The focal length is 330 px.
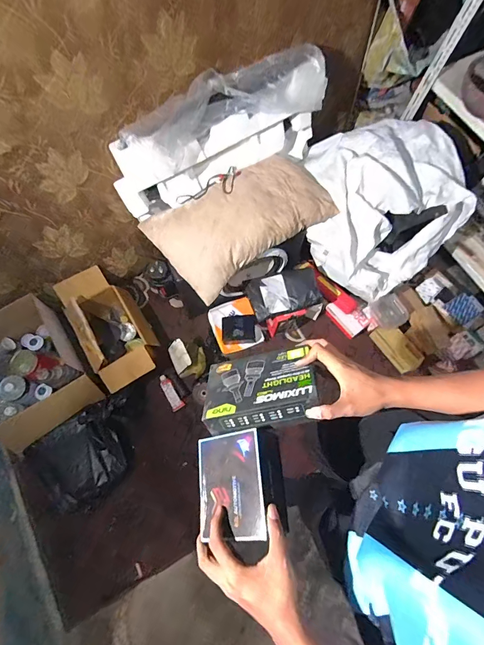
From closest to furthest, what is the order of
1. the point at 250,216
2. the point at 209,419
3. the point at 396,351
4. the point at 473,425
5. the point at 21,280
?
the point at 473,425
the point at 209,419
the point at 250,216
the point at 21,280
the point at 396,351

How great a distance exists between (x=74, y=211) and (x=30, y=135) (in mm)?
275

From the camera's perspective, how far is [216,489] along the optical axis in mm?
495

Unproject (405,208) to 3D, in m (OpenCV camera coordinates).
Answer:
(0.573, -0.401, 1.162)

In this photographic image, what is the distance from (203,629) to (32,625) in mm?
545

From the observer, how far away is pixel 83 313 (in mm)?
1283

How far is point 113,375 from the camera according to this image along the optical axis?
1.249 m

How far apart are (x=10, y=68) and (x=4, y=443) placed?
49.34 inches

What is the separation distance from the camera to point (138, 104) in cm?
99.4

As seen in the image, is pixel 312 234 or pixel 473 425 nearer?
pixel 473 425

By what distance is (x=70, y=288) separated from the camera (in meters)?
1.304

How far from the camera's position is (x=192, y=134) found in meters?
1.032

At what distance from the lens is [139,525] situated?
4.011 feet

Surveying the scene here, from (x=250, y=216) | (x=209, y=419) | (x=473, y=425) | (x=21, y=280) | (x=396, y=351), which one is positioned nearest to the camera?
(x=473, y=425)

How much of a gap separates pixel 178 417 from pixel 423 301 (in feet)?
3.951

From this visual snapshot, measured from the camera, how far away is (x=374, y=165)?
1.132m

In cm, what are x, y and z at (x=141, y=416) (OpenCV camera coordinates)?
(-39.7, 36.8, 130.1)

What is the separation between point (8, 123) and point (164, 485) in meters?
1.259

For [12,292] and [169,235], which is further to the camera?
[12,292]

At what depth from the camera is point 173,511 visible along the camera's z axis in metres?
1.250

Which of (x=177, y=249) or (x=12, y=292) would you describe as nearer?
(x=177, y=249)

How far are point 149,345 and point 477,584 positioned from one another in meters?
1.264

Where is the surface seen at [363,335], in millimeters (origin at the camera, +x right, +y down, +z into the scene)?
(562, 61, 1539)
